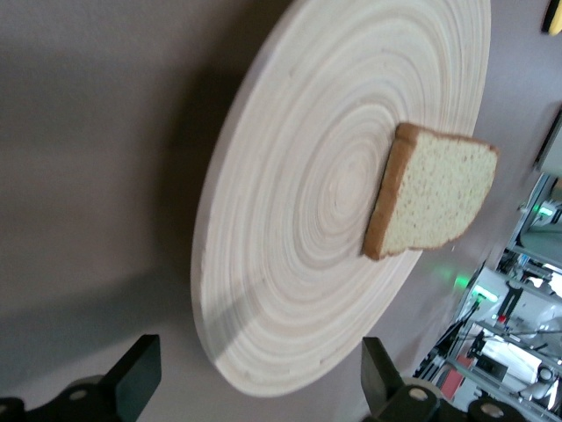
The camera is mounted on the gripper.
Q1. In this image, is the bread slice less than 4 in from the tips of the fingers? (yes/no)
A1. No

